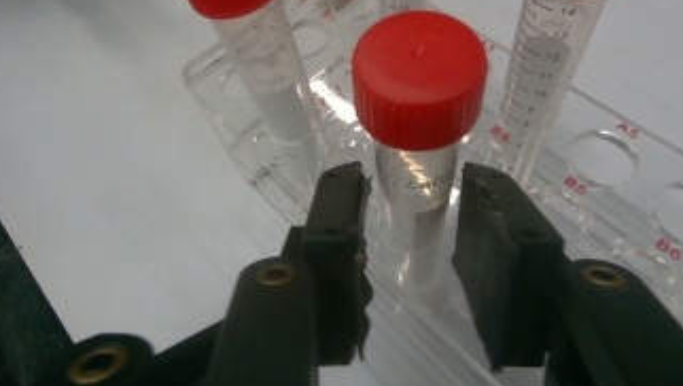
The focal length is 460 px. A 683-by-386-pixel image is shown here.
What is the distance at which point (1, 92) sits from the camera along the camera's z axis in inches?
10.30

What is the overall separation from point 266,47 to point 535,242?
7.0 centimetres

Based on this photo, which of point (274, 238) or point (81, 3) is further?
point (81, 3)

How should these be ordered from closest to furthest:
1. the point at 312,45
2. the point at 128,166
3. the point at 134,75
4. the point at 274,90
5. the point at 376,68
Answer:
1. the point at 376,68
2. the point at 274,90
3. the point at 312,45
4. the point at 128,166
5. the point at 134,75

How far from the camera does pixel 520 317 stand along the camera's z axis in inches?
2.88

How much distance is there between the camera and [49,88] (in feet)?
0.847

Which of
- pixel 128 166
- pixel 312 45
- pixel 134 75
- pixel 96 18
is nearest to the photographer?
pixel 312 45

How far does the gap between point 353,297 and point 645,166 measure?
174 millimetres

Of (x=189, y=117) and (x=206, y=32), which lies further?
(x=206, y=32)

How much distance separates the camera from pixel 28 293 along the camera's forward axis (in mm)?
245

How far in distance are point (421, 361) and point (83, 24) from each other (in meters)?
0.271

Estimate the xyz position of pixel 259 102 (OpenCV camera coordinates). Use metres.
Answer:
(-0.021, -0.023, 0.120)

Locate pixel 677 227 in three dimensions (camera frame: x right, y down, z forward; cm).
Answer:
(13.3, 1.4, 17.5)

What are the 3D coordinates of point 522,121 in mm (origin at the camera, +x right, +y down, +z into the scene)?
(49, -19, 121)

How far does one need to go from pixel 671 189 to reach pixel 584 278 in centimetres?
15.4

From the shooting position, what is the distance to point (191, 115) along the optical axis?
0.236 m

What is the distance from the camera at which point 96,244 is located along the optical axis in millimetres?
207

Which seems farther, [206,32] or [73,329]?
[206,32]

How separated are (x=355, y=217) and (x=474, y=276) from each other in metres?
0.025

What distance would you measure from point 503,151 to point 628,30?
0.157 meters

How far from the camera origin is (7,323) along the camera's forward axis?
0.241 meters

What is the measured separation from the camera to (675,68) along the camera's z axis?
21.0cm

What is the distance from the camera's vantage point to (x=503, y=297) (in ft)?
0.241
